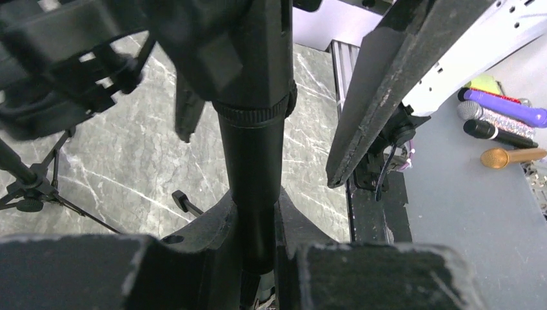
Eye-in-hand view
the stand @ (x=28, y=194) distance from lens:
29.7 centimetres
range to the microphone @ (x=251, y=155):
7.8 centimetres
real distance the microphone @ (x=251, y=155) to the stand @ (x=28, y=194):
34.1 centimetres
the spot at (x=215, y=193) distance from viewpoint:
43.0 centimetres
